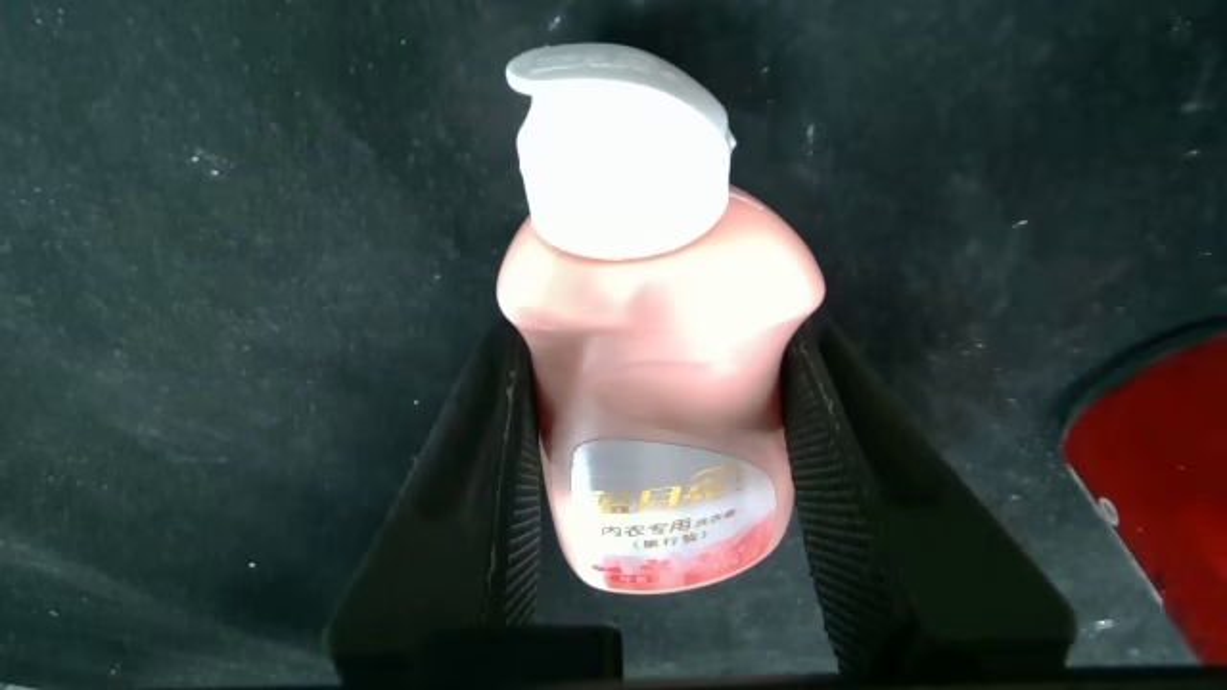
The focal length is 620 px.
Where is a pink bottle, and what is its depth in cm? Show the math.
Pixel: (662, 288)
Edge pixels: (505, 313), (796, 326)
Span in pixels = √((796 − 505)² + (326 − 313)²) = 291 px
Actual span ≈ 4.7 cm
Distance from the camera = focal length × actual span / span in pixels = 620 × 4.7 / 291 = 10.0 cm
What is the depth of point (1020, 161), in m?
0.102
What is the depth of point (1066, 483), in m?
0.169
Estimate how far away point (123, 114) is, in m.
0.092
